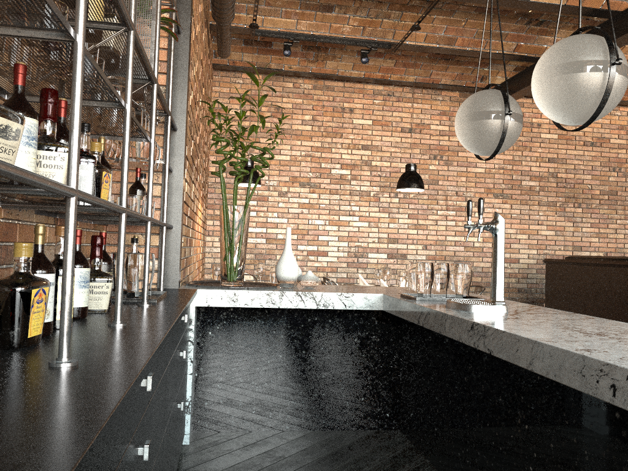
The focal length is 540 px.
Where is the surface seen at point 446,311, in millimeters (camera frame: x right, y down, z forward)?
(600, 344, 2467)

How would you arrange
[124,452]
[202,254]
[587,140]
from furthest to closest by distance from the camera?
[587,140] → [202,254] → [124,452]

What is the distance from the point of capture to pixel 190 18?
320cm

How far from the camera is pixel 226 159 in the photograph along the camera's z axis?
3.56m

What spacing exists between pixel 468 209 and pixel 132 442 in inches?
76.0

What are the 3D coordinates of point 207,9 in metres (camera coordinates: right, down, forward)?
(-1.01, -2.14, 5.16)

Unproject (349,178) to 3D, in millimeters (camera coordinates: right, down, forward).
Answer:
(494, -803, 7618)

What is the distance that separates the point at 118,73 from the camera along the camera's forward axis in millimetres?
2176

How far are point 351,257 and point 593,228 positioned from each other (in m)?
3.76

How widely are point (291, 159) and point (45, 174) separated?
20.4ft

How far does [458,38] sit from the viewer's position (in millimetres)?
6060

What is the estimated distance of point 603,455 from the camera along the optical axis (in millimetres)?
1661

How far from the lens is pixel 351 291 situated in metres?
3.49

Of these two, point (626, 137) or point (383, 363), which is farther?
point (626, 137)

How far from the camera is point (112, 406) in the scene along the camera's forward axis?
2.78ft

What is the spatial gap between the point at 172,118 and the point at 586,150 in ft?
23.8

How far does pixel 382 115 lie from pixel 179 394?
232 inches

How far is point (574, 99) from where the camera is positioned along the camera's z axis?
1984mm

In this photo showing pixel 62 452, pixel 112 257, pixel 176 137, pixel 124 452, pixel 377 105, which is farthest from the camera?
pixel 377 105

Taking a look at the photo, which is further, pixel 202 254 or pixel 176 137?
pixel 202 254

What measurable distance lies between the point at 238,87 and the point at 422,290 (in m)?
5.20

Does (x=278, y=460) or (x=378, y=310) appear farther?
(x=378, y=310)

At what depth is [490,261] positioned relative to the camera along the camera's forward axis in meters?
7.93
